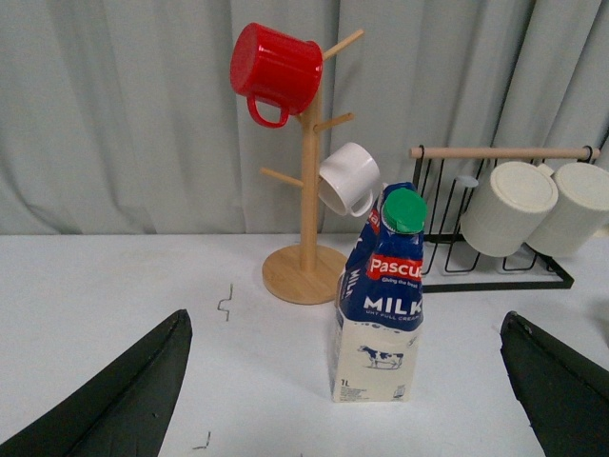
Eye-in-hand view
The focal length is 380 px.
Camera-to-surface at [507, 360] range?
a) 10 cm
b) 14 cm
a
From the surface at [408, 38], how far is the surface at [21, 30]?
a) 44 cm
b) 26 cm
a
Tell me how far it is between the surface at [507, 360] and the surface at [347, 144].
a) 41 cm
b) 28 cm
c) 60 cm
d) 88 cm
a
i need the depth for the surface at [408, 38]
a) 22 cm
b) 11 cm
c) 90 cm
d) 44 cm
d
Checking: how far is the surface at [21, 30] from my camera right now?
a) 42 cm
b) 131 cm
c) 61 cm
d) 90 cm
a
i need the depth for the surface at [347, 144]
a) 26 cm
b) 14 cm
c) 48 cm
c
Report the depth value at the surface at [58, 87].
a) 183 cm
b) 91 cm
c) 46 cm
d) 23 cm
c
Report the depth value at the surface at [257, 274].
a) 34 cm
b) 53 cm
b
